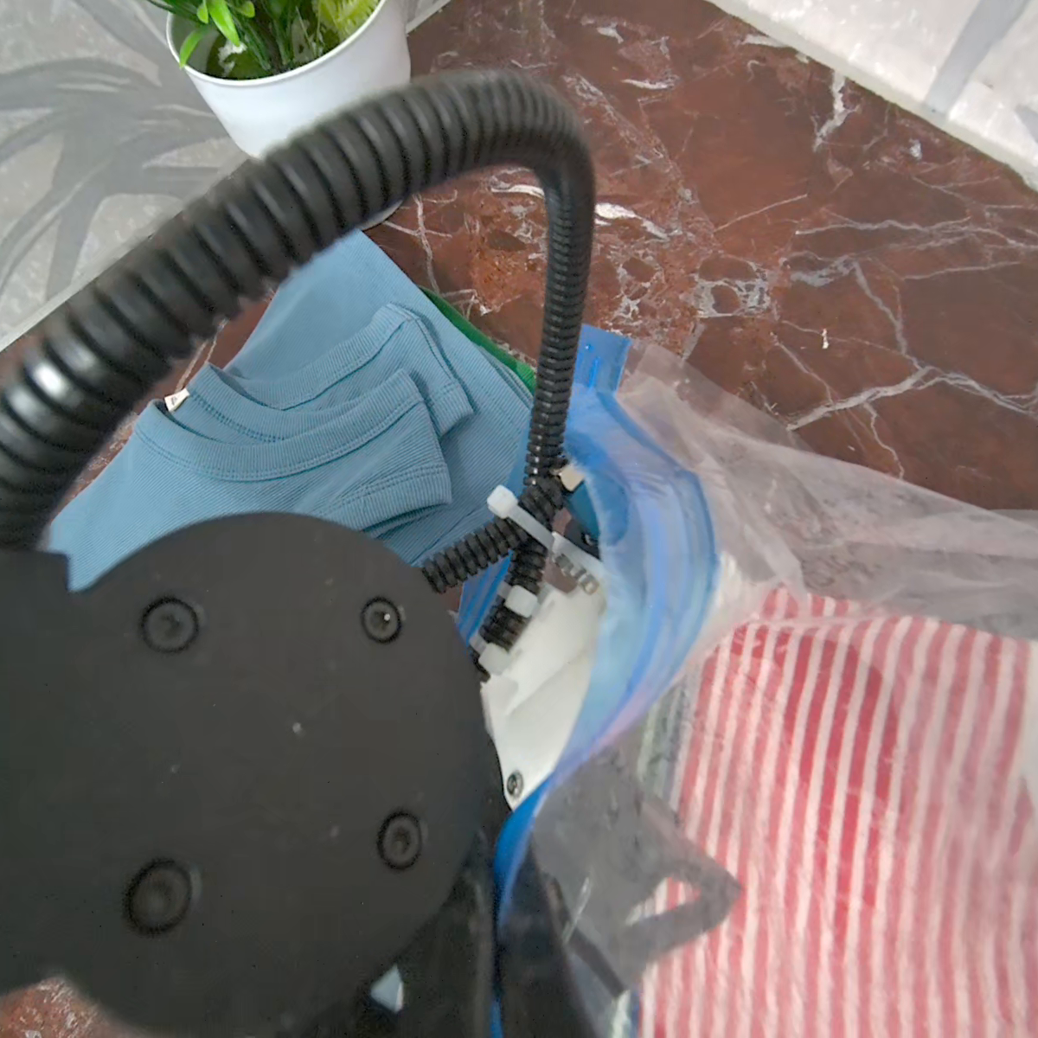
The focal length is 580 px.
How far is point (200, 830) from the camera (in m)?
0.067
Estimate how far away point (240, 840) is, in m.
0.068
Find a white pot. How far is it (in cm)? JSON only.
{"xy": [262, 110], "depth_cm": 31.1}
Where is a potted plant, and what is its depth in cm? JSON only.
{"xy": [279, 62], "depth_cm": 32.0}
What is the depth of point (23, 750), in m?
0.061
